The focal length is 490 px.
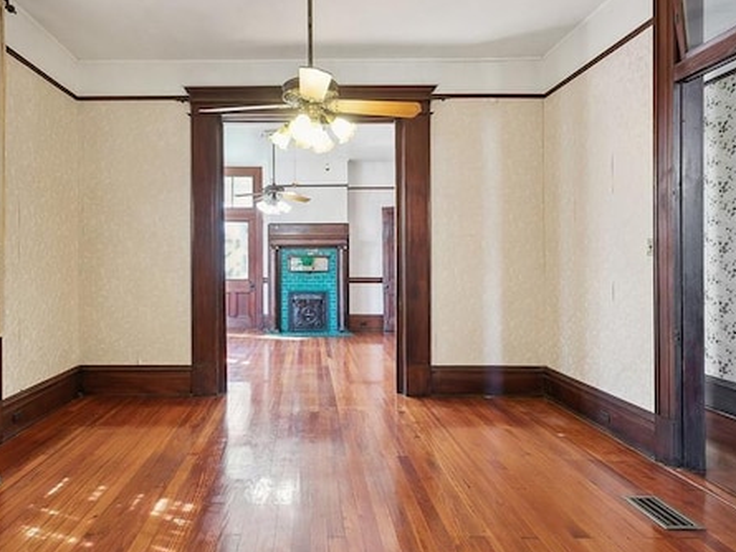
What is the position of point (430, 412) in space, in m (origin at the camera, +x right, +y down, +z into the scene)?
(0.51, 1.15, 4.32)

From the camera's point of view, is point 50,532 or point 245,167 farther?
point 245,167

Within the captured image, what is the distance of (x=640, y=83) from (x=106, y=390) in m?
5.07

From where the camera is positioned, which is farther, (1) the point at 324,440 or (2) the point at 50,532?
(1) the point at 324,440

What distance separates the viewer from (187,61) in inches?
179

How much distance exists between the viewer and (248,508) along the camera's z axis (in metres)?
2.51

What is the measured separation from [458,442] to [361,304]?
6.09 metres

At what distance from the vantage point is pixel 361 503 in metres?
2.61

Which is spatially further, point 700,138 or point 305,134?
point 700,138

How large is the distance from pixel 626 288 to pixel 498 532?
2.13m

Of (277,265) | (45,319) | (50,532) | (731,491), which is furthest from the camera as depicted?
(277,265)

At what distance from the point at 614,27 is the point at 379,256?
6270mm

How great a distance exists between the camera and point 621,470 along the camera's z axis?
324 centimetres

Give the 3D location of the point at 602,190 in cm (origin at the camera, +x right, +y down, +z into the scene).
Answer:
(177, -66, 401)

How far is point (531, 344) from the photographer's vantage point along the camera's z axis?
4950 mm

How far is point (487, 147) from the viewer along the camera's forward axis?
4907 mm

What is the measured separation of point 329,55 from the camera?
15.0 feet

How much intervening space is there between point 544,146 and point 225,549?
434cm

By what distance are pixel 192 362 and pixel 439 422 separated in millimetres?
2345

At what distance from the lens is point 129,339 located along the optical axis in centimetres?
457

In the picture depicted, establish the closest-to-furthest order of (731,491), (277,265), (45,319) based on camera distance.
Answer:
(731,491)
(45,319)
(277,265)

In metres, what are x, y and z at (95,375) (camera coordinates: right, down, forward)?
(-2.64, 0.97, 4.52)

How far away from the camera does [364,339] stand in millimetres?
8444
